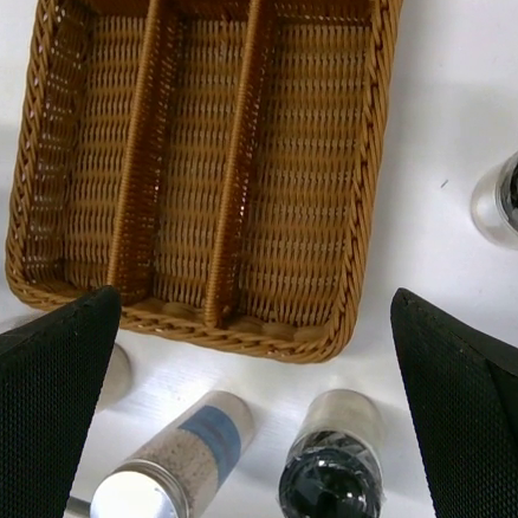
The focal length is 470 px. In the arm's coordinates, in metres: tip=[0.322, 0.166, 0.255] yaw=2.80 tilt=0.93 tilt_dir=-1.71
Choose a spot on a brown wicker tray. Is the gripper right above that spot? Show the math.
Brown wicker tray: pixel (380, 134)
Where the gripper would land: (341, 271)
Error right in the picture ~ 0.033 m
Error up in the picture ~ 0.095 m
Picture right, in the arm's axes = (cos(yaw), sin(yaw)) = (cos(2.80), sin(2.80)) = (-0.942, 0.335)
Picture up, in the arm's axes = (-sin(yaw), cos(yaw)) = (-0.335, -0.942)
Move = error right * picture right + error up * picture up = 0.033 * (-0.942, 0.335) + 0.095 * (-0.335, -0.942) = (-0.063, -0.078) m
Target = tip + move = (0.322, 0.166) + (-0.063, -0.078) = (0.259, 0.088) m
Distance to move = sqrt((-0.063)**2 + (-0.078)**2) = 0.100 m
Lined up (within 0.02 m)? 0.100 >= 0.02, so no
